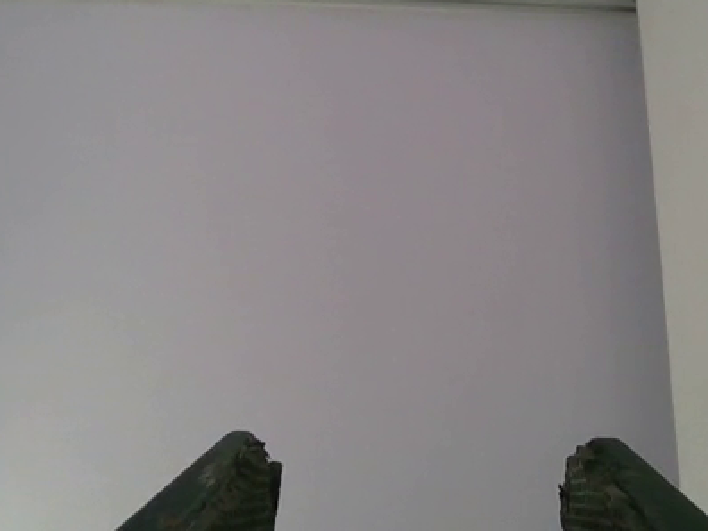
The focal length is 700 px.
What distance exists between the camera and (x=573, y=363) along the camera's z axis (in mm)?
612

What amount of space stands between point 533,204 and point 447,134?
105 mm

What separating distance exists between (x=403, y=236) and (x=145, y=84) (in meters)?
0.28

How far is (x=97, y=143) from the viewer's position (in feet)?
2.14

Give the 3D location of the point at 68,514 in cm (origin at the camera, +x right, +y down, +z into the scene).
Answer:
(-22.6, 19.8, 58.3)

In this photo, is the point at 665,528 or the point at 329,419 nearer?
the point at 665,528

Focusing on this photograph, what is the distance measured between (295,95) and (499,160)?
203 millimetres

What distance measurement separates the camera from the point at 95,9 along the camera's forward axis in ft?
2.24

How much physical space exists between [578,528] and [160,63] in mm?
659

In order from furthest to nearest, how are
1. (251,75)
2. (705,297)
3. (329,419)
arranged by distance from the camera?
(251,75), (329,419), (705,297)

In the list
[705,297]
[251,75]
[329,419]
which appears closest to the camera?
[705,297]

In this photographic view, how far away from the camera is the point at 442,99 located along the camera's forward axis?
2.198ft

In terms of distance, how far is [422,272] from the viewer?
0.63 m

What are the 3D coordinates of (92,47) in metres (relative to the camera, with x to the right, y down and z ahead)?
(-0.248, -0.208, 0.674)

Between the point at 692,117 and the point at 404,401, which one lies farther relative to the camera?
the point at 404,401

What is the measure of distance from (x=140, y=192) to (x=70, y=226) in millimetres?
66

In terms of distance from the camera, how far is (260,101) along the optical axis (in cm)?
66.3

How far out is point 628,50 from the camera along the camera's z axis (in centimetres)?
69.2

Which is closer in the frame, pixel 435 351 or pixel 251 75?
pixel 435 351

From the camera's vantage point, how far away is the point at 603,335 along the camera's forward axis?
2.026 feet

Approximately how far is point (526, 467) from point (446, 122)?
0.32 metres

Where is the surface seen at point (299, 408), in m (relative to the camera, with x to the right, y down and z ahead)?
(-0.045, 0.120, 0.600)

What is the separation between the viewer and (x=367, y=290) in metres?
0.62
